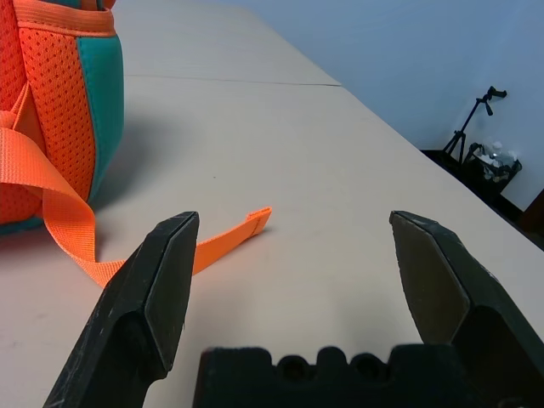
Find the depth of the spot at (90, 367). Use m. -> Approximately 0.061 m.
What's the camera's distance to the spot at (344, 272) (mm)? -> Roughly 205 mm.
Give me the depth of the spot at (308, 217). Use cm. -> I'd say 24.4 cm.
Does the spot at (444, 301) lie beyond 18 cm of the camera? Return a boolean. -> False
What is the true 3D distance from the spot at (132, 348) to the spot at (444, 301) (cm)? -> approx 7.7 cm
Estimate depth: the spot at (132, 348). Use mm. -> Depth: 74 mm.
